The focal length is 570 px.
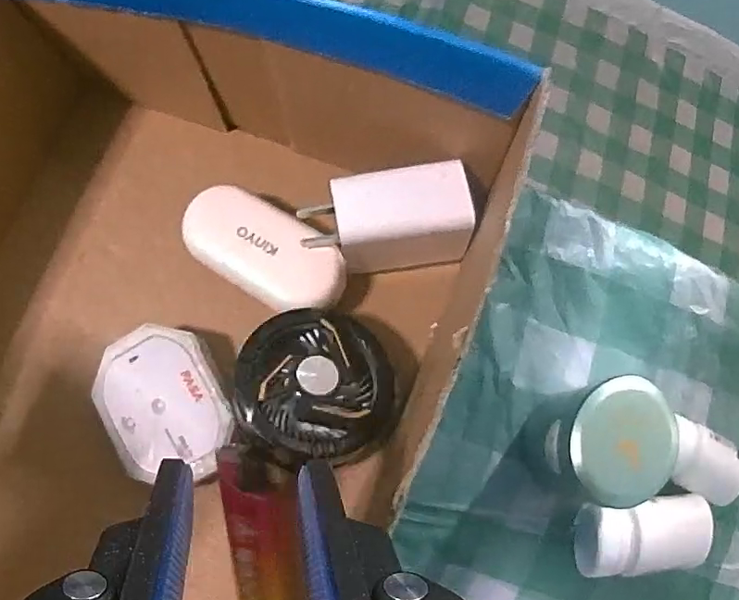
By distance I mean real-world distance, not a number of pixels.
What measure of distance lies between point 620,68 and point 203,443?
0.710 meters

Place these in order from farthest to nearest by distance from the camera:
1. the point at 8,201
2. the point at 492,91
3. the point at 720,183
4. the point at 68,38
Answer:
the point at 720,183
the point at 8,201
the point at 68,38
the point at 492,91

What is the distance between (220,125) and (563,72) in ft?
1.832

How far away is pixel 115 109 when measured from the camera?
0.276m

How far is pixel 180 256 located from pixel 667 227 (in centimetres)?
59.6

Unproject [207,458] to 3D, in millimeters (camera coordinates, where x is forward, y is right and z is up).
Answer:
(215, -63, -63)

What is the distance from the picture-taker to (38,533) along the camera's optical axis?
22.5 centimetres

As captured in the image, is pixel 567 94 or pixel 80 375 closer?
pixel 80 375

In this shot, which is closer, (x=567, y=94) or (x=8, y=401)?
(x=8, y=401)

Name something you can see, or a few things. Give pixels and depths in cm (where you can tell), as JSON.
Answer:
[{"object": "white oval case", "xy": [263, 246], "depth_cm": 22.9}, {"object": "black round fan", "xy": [314, 385], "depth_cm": 21.3}, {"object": "purple-to-yellow lighter", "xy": [263, 543]}, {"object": "white charger", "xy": [407, 214], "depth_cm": 20.8}, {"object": "teal-lidded jar", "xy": [624, 431], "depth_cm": 17.6}]

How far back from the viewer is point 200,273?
0.254 m

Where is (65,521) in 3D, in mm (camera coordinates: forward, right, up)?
(227, -139, -105)

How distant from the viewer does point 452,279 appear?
0.252 m

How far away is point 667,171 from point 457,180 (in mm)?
574

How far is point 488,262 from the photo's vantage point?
147mm

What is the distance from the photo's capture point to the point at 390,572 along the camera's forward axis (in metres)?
0.082

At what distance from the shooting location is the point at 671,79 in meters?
0.662

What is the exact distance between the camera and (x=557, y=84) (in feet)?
2.185
